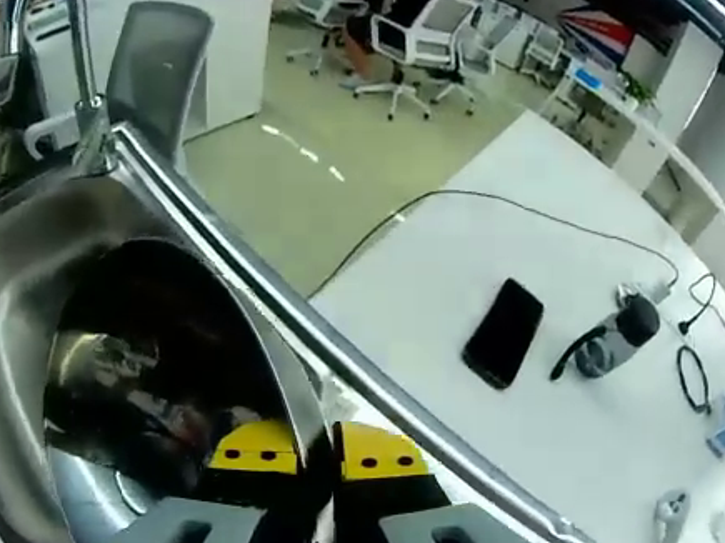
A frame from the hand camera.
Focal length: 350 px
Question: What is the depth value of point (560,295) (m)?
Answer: Its depth is about 0.510 m.

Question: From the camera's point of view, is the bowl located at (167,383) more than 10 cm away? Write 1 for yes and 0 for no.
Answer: 1

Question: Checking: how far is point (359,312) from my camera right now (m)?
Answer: That's 0.400 m.

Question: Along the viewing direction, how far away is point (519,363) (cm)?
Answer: Its depth is about 40.4 cm.

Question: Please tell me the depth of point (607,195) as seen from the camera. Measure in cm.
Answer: Estimated at 82.9 cm.

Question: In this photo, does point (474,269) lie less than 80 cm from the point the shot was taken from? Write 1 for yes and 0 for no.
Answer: 1

